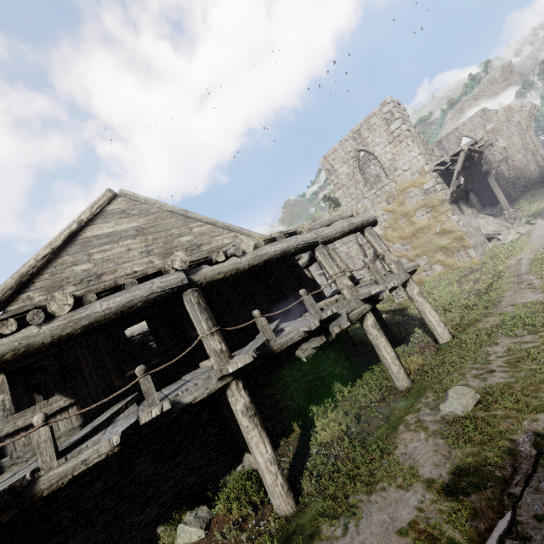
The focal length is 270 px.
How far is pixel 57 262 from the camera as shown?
24.2 ft

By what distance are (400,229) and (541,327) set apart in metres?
12.3

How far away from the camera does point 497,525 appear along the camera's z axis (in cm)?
317

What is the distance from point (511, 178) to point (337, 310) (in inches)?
1473

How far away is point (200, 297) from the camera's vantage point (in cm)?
600

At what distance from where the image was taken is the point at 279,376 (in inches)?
331

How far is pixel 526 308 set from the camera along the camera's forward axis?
312 inches

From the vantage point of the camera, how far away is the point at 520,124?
97.8ft

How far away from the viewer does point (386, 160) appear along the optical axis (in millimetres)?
17562

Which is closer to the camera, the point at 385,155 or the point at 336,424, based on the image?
the point at 336,424

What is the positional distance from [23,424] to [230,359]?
4544 millimetres

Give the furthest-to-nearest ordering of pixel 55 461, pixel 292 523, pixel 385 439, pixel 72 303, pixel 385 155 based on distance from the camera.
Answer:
1. pixel 385 155
2. pixel 385 439
3. pixel 72 303
4. pixel 292 523
5. pixel 55 461

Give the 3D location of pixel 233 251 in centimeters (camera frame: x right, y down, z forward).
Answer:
(-98, -53, 687)

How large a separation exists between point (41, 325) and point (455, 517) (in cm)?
689

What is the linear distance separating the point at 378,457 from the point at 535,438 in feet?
7.87

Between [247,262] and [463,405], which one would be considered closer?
[463,405]

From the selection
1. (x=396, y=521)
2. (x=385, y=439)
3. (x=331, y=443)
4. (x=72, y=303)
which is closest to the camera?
(x=396, y=521)

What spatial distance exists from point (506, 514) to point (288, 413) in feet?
18.1

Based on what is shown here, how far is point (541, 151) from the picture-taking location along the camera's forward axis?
29234mm

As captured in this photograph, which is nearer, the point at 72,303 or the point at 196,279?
the point at 72,303

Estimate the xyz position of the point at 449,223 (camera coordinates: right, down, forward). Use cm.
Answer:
(1044, -283, 1602)

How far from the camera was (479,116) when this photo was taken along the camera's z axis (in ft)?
104

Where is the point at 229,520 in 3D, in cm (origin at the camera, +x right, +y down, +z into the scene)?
(-88, 511, 559)
